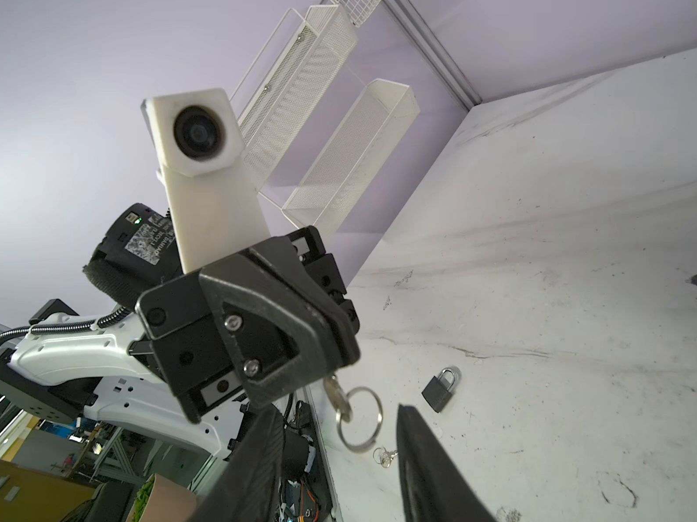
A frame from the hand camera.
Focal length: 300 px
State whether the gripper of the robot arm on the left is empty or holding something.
Holding something
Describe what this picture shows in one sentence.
A black and white robot arm holds a small metal ring with a key over a scuffed white table, where a padlock and another small key ring lie, with white mesh baskets on the wall behind.
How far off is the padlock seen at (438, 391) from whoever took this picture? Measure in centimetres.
38.0 centimeters
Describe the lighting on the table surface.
Bright and fairly even
